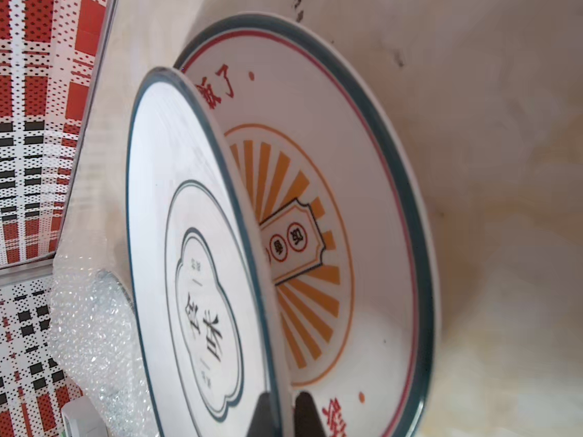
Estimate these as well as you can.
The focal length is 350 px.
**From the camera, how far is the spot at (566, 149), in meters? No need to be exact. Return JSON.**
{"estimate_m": 0.08}

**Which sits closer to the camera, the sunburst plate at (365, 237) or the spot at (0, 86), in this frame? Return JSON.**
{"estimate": "sunburst plate at (365, 237)"}

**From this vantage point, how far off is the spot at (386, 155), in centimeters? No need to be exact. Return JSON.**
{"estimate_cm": 10}

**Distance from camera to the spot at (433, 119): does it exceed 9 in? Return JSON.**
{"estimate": false}

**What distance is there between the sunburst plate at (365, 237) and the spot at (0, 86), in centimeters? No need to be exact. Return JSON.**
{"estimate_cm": 43}

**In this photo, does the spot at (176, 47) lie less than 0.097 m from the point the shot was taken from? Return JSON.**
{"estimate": false}

